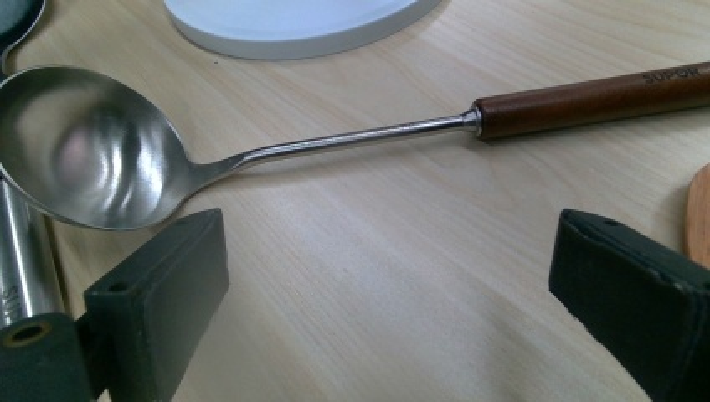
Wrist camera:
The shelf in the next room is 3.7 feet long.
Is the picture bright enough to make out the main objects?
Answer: Yes, the lighting is bright enough to see the main objects clearly.
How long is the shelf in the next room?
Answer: 3.7 feet
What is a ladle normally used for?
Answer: Scooping and serving soup
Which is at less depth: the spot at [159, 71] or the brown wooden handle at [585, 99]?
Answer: the brown wooden handle at [585, 99]
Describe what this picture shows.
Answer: A metal ladle with a brown wooden handle lies on a light wood-grain table between two dark gripper fingers, with parts of other objects around the edges.
